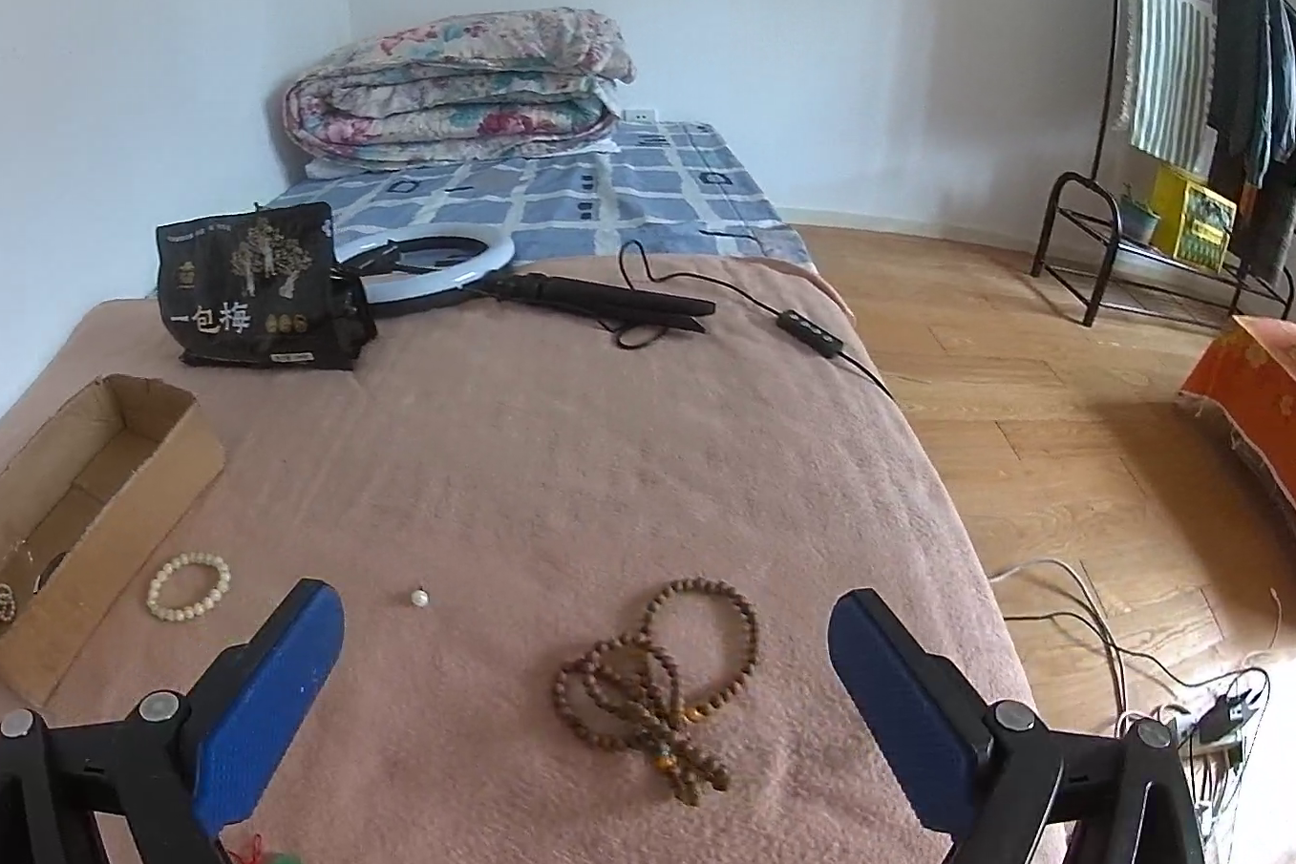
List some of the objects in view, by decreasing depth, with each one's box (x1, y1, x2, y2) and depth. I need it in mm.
1. folded floral quilt: [284, 9, 634, 167], 1047 mm
2. white ring light: [335, 223, 515, 306], 622 mm
3. black snack bag: [157, 201, 375, 369], 480 mm
4. brown wooden bead necklace: [553, 578, 759, 806], 266 mm

